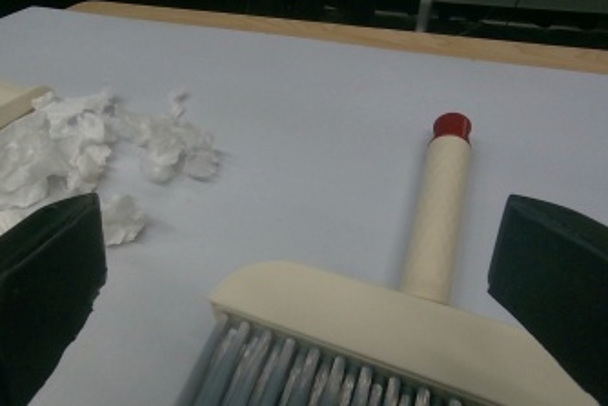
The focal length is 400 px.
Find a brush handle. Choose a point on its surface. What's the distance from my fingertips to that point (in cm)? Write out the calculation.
Where the fingertips would meet: pixel (287, 210), depth ≈ 11.2 cm
Brush handle: pixel (426, 279), depth ≈ 16.6 cm
Forward = object depth - fingertip depth = 16.6 - 11.2 = 5.4 cm
Right of the fingertips ≈ 6.3 cm
Down from the fingertips ≈ 3.2 cm
Distance = √(forward² + right² + down²) = √(5.4² + 6.3² + 3.2²) = 8.9 cm
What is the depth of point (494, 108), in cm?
28.1
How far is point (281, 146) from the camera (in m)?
0.270
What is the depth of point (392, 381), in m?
0.137
